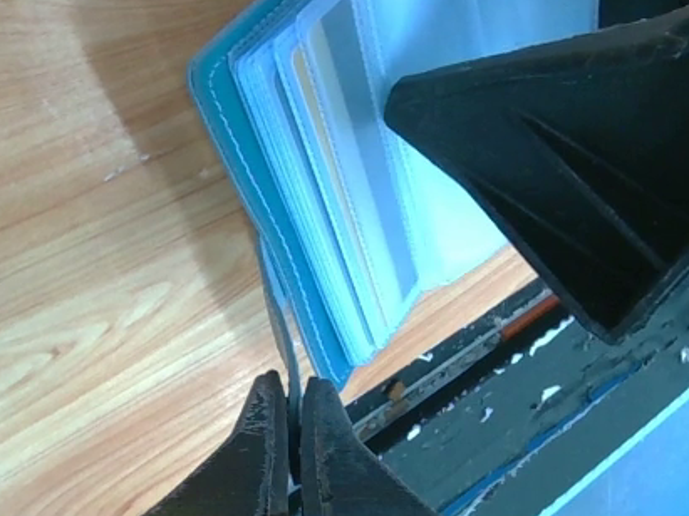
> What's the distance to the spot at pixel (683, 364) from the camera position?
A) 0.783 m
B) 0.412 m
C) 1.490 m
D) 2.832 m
B
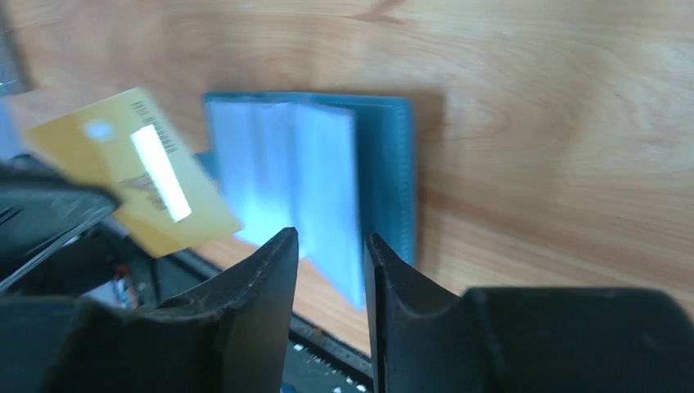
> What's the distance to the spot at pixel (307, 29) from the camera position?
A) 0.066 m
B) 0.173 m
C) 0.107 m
B
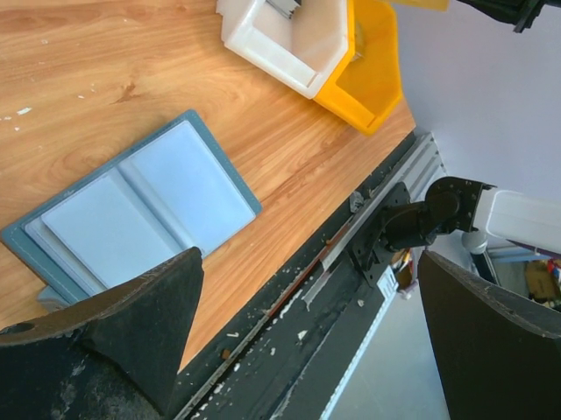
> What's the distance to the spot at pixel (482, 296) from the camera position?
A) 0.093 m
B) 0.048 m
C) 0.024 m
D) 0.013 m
A
